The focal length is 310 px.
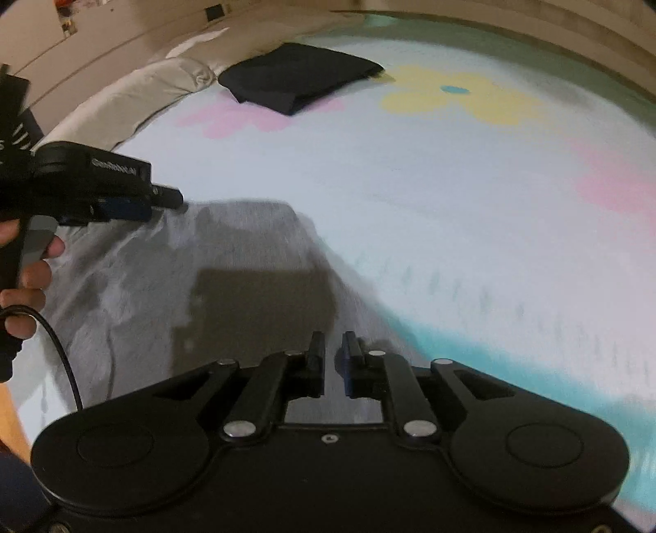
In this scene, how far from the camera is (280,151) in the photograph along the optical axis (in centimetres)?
25.9

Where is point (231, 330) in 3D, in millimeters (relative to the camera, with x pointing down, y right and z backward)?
(30, -58, -165)

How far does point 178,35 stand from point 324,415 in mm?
787

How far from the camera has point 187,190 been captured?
24.6 cm

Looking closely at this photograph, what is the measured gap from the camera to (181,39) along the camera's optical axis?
47.7cm

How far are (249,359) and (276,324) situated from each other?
24 millimetres

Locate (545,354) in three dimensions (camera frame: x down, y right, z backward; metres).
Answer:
(0.045, 0.124, -0.143)

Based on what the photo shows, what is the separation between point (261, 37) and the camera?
540mm

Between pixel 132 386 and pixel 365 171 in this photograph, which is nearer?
pixel 132 386

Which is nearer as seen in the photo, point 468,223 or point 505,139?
point 468,223

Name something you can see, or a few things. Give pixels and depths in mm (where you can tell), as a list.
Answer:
- flowered sheet (431,197): 214 mm
- grey pants (197,287)

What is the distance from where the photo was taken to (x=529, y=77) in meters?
0.368

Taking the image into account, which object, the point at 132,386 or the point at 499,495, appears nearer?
the point at 499,495

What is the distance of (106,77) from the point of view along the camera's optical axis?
1.233ft

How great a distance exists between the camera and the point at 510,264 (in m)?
0.178

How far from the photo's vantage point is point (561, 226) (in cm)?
19.2

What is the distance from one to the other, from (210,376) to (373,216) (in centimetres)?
15.8
